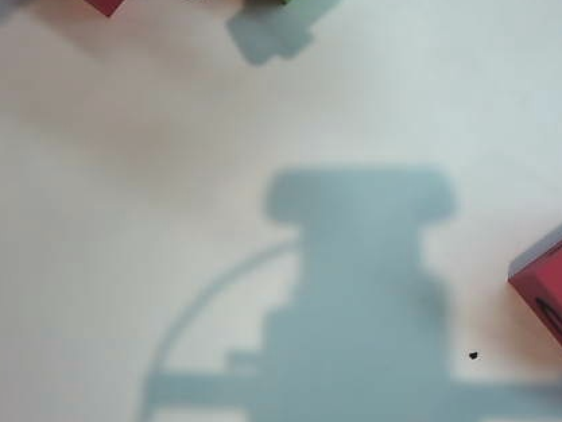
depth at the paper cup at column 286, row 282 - No paper cup in this image
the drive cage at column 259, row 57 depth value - Not in frame
